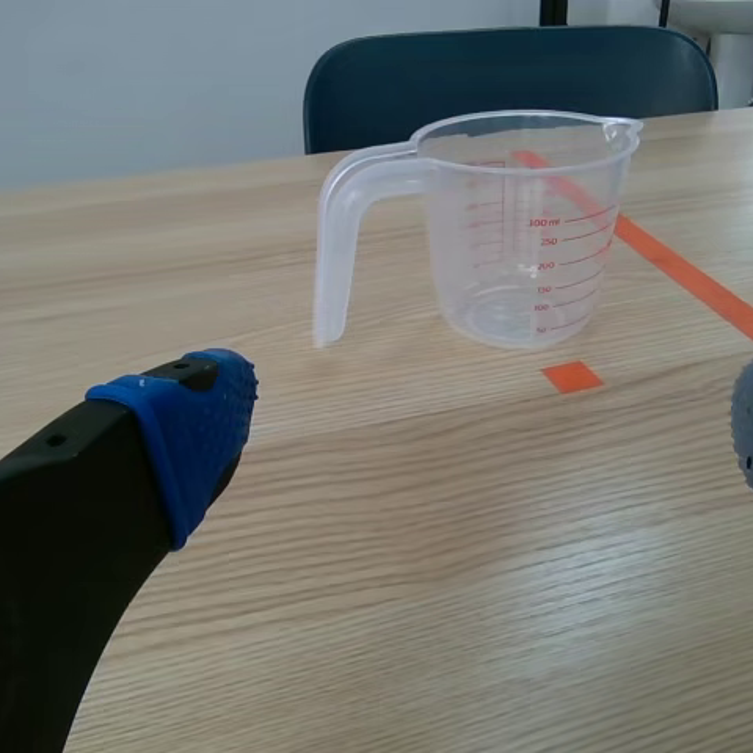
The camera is 16.0 cm above the table.
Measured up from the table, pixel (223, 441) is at 9.2 cm.
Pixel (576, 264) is 4.3 cm above the table.
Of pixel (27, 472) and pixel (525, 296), pixel (525, 296) is lower.
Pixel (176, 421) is 10.4 cm above the table.
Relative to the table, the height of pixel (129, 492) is 10.2 cm.
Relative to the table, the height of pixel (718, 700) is 0.0 cm.
